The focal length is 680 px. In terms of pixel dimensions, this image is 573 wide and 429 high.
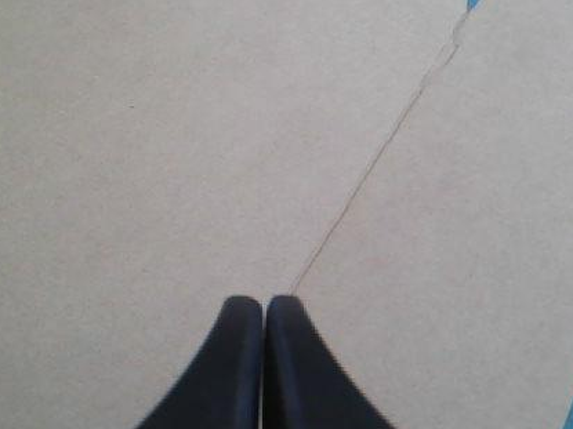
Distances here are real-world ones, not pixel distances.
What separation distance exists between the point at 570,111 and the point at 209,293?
176 millimetres

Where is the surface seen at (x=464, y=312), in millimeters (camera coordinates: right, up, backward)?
(64, -35, -255)

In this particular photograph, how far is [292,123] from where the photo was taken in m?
0.292

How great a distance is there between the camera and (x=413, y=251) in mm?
266

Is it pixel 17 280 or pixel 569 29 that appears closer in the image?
pixel 17 280

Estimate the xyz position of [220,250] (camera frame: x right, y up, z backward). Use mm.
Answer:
(-25, -14, -259)

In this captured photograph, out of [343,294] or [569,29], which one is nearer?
[343,294]

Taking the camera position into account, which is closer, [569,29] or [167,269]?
[167,269]

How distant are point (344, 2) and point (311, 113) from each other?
0.242 feet

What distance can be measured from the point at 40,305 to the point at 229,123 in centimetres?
10.5

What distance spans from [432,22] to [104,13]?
15.8 centimetres

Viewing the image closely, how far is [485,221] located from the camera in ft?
0.899

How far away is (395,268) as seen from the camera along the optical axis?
0.263 m

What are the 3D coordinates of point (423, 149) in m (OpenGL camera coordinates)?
(0.058, 0.028, -0.291)

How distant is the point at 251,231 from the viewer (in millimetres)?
264

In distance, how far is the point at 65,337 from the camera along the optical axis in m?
0.243

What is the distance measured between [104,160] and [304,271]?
94 millimetres

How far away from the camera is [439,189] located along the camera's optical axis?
0.921ft

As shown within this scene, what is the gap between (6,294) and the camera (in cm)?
24.9

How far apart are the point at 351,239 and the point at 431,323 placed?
0.043 metres

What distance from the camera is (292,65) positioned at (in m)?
0.310
